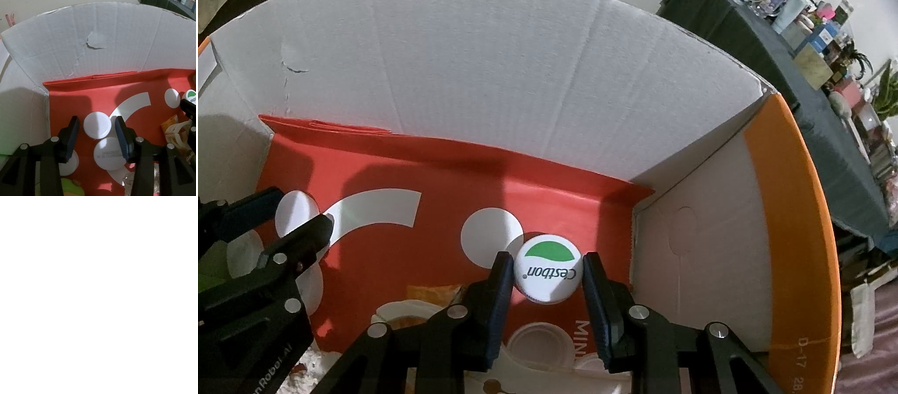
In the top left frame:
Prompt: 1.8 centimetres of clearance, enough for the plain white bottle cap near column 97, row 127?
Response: No.

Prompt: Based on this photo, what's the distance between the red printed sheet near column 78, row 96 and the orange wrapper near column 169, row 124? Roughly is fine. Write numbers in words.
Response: Twelve centimetres.

